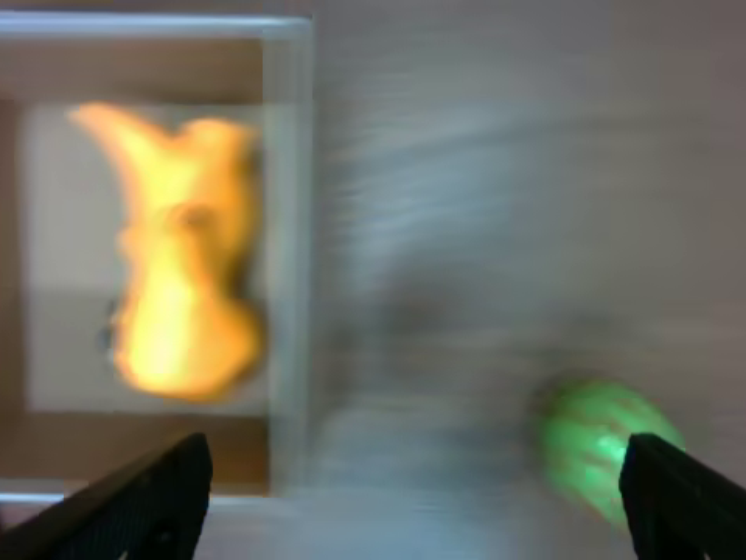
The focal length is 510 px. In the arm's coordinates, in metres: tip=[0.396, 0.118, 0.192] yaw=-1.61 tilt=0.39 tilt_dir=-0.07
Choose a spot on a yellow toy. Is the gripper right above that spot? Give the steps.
Yellow toy: at (185, 327)
Spot straight below the gripper: (404, 323)
Error right in the picture ~ -0.105 m
Error up in the picture ~ 0.005 m
Picture right, in the arm's axes = (cos(yaw), sin(yaw)) = (cos(-1.61), sin(-1.61)) = (-0.039, -0.999)
Picture up, in the arm's axes = (-sin(yaw), cos(yaw)) = (0.999, -0.039)
Move = error right * picture right + error up * picture up = -0.105 * (-0.039, -0.999) + 0.005 * (0.999, -0.039) = (0.009, 0.105) m
Goal = tip + move = (0.396, 0.118) + (0.009, 0.105) = (0.405, 0.223) m
Distance to move = sqrt(0.009**2 + 0.105**2) = 0.105 m
Lined up (within 0.02 m)? 0.105 >= 0.02, so no
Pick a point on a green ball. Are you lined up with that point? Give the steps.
Green ball: at (600, 413)
Spot straight below the gripper: (404, 323)
Error right in the picture ~ 0.097 m
Error up in the picture ~ -0.037 m
Picture right, in the arm's axes = (cos(yaw), sin(yaw)) = (cos(-1.61), sin(-1.61)) = (-0.039, -0.999)
Picture up, in the arm's axes = (-sin(yaw), cos(yaw)) = (0.999, -0.039)
Move = error right * picture right + error up * picture up = 0.097 * (-0.039, -0.999) + (-0.037) * (0.999, -0.039) = (-0.041, -0.095) m
Goal = tip + move = (0.396, 0.118) + (-0.041, -0.095) = (0.355, 0.023) m
Distance to move = sqrt((-0.041)**2 + (-0.095)**2) = 0.103 m
Lined up (within 0.02 m)? 0.103 >= 0.02, so no
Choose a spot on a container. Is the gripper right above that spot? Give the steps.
Container: at (33, 420)
Spot straight below the gripper: (404, 323)
Error right in the picture ~ -0.214 m
Error up in the picture ~ -0.056 m
Picture right, in the arm's axes = (cos(yaw), sin(yaw)) = (cos(-1.61), sin(-1.61)) = (-0.039, -0.999)
Picture up, in the arm's axes = (-sin(yaw), cos(yaw)) = (0.999, -0.039)
Move = error right * picture right + error up * picture up = -0.214 * (-0.039, -0.999) + (-0.056) * (0.999, -0.039) = (-0.048, 0.216) m
Goal = tip + move = (0.396, 0.118) + (-0.048, 0.216) = (0.348, 0.334) m
Distance to move = sqrt((-0.048)**2 + 0.216**2) = 0.221 m
Lined up (within 0.02 m)? 0.221 >= 0.02, so no
